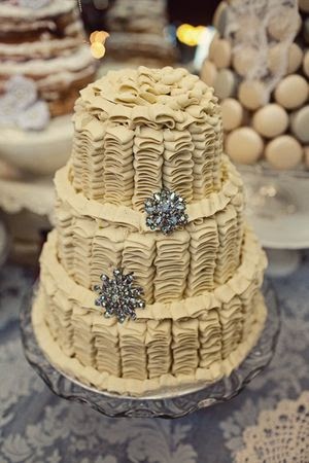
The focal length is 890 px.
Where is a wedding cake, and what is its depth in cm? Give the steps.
Location: (149, 243)
Edge pixels: (143, 394), (149, 70)
Apparent size = sqrt((149 - 143)^2 + (394 - 70)^2) = 324 px
Real size ≈ 34.7 cm
Depth = focal length * real size / apparent size = 890 * 34.7 / 324 = 95.3 cm
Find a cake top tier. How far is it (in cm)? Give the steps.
Location: (146, 137)
Edge pixels: (73, 147), (221, 127)
Apparent size = sqrt((221 - 73)^2 + (147 - 127)^2) = 149 px
Real size ≈ 15.3 cm
Depth = focal length * real size / apparent size = 890 * 15.3 / 149 = 91.4 cm
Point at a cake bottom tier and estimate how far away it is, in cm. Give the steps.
Location: (153, 332)
Edge pixels: (36, 336), (263, 324)
Apparent size = sqrt((263 - 36)^2 + (336 - 324)^2) = 227 px
Real size ≈ 25.4 cm
Depth = focal length * real size / apparent size = 890 * 25.4 / 227 = 99.6 cm
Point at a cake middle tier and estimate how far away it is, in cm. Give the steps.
Location: (146, 247)
Edge pixels: (58, 239), (241, 245)
Apparent size = sqrt((241 - 58)^2 + (245 - 239)^2) = 183 px
Real size ≈ 19.5 cm
Depth = focal length * real size / apparent size = 890 * 19.5 / 183 = 94.8 cm
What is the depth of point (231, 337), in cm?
102.7
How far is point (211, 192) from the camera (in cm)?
96.2
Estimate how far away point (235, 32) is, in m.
1.181
